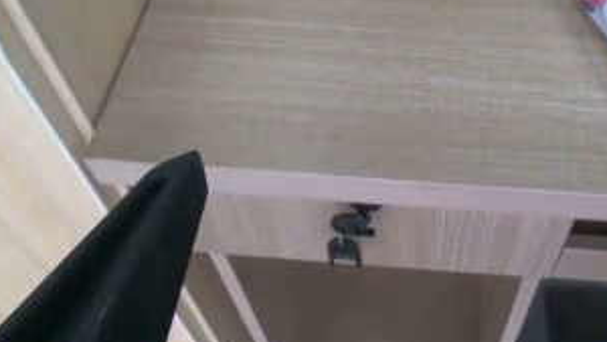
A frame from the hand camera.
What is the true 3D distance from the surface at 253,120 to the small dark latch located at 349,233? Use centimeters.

9.6 cm

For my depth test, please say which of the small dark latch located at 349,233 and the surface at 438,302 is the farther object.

the surface at 438,302

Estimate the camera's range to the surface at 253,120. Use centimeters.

43.1 cm

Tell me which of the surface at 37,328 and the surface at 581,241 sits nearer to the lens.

the surface at 37,328

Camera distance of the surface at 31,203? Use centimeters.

49.4 cm

